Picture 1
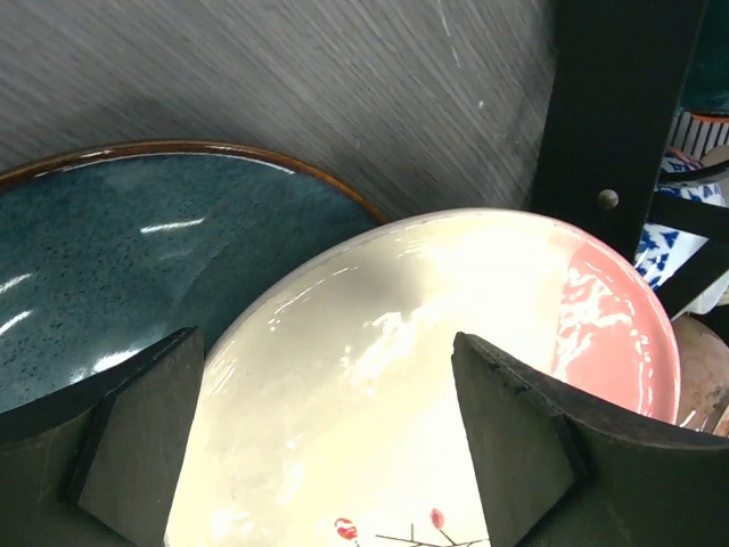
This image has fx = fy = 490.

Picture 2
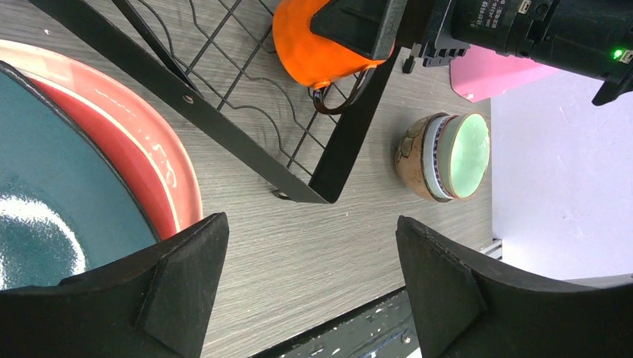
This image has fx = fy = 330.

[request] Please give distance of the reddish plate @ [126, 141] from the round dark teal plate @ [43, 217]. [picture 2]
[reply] around 5.6 centimetres
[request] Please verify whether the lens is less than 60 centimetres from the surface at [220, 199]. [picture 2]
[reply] yes
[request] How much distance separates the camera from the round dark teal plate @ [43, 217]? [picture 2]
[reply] around 16.6 centimetres
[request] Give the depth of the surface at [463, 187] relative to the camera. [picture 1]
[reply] around 23.6 centimetres
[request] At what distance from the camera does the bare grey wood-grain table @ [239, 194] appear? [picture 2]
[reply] around 31.8 centimetres
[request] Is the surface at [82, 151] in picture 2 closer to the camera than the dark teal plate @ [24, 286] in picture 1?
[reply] no
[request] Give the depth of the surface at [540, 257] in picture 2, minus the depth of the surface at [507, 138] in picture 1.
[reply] 49.9 centimetres
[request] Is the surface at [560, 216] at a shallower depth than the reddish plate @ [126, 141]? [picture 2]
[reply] no
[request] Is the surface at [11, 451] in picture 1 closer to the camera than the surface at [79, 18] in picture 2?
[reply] yes
